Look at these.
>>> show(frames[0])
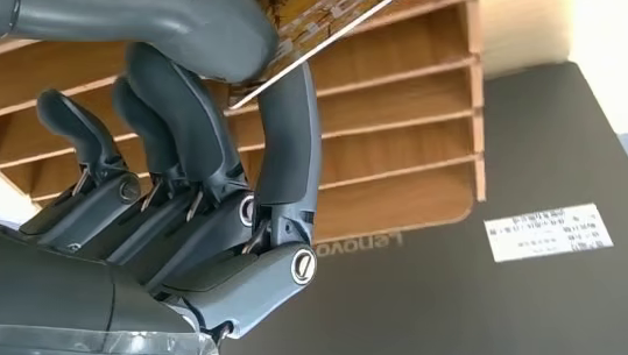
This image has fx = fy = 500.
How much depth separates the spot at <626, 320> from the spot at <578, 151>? ~62 millimetres.
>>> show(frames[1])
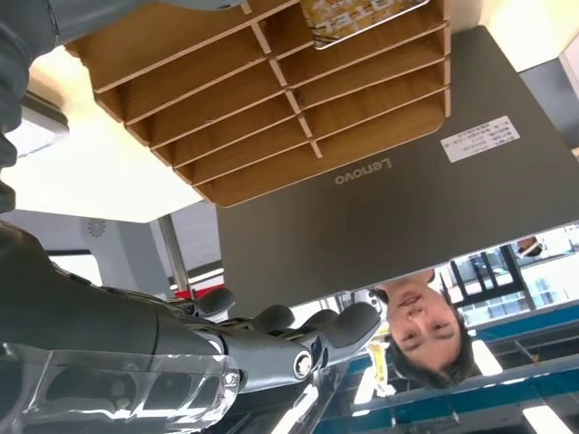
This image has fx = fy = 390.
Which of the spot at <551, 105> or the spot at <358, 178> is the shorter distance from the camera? The spot at <358, 178>.
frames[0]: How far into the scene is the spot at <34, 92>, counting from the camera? ~178 millimetres.
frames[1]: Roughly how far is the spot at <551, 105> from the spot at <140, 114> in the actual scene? ~2946 millimetres.
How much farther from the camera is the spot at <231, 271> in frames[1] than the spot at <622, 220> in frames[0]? 123 millimetres.
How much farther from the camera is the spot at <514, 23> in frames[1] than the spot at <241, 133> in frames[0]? 257 millimetres.
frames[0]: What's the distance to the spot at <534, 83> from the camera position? ~379 millimetres.
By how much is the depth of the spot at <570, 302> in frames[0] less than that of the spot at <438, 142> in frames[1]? 103 millimetres.
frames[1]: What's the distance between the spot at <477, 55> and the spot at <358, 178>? ~179 millimetres.
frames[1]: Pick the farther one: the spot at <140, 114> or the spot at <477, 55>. The spot at <477, 55>.
